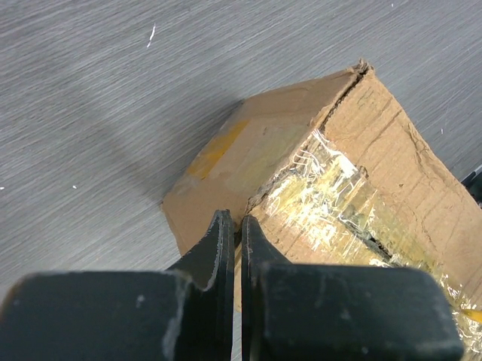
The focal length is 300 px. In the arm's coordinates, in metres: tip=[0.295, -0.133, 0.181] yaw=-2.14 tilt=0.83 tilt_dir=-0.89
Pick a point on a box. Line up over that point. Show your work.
Box: at (376, 173)
Going straight down, the gripper lands at: (217, 206)
Offset right in the image ≈ 0.086 m
Offset up in the image ≈ 0.021 m
Image right, in the arm's axes = (cos(yaw), sin(yaw)) = (cos(-2.14), sin(-2.14)) = (-0.539, -0.842)
Image up, in the arm's axes = (-sin(yaw), cos(yaw)) = (0.842, -0.539)
Move = offset right · image right + offset up · image up = 0.086 · (-0.539, -0.842) + 0.021 · (0.842, -0.539) = (-0.029, -0.084) m
New position = tip + move = (0.295, -0.133) + (-0.029, -0.084) = (0.266, -0.217) m
Length of the move = √((-0.029)² + (-0.084)²) = 0.089 m
Lined up to begin with (within 0.02 m)? 0.089 ≥ 0.02, so no
